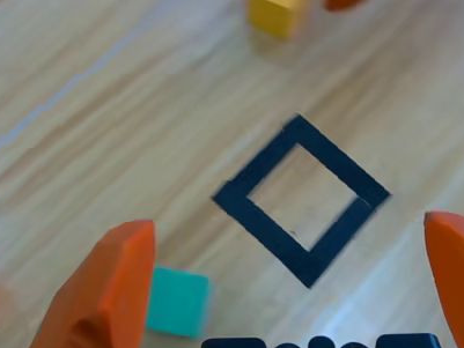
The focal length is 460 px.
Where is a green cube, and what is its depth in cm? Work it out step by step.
Position in the image: (179, 293)
Opposite edges: (173, 333), (184, 272)
Size in pixels = sqrt((184 - 173)^2 + (333 - 272)^2) = 62 px
True size ≈ 4.0 cm
Depth = focal length * true size / size in pixels = 460 * 4.0 / 62 = 29.7 cm
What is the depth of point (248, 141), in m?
0.371
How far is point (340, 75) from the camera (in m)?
0.391
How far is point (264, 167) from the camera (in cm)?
36.6
